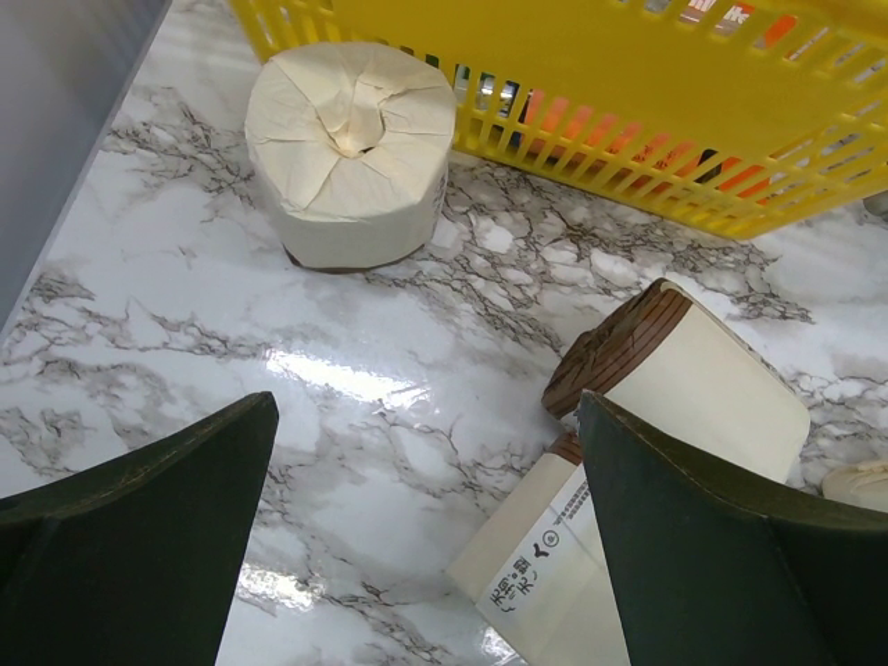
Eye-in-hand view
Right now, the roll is 20 centimetres from the gripper tips.
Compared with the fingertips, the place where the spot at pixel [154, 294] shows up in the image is higher.
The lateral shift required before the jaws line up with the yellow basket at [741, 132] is 16 centimetres right.
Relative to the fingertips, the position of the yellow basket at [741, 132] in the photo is higher.
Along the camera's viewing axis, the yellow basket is 29 centimetres out.
